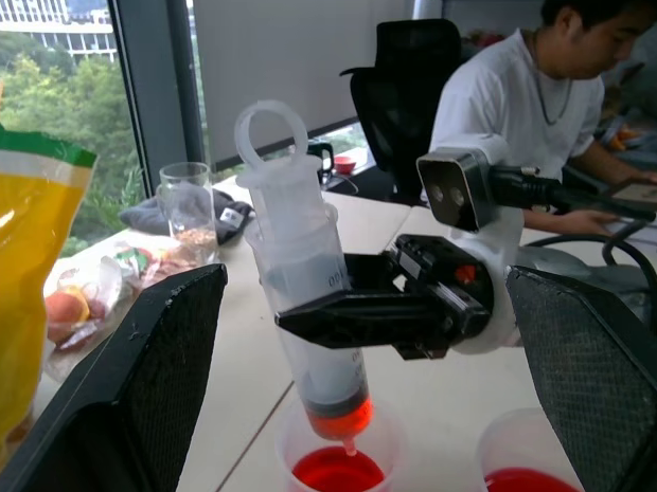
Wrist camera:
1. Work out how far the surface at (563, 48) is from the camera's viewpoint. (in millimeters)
It's roughly 872 mm from the lens.
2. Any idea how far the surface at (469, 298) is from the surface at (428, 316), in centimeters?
I get 2.1 cm.
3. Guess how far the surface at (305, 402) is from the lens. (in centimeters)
Roughly 21.1 cm.
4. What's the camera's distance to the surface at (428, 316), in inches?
I'd estimate 7.2 in.
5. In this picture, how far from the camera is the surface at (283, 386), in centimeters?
36.7 cm.
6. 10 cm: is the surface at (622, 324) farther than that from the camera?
no
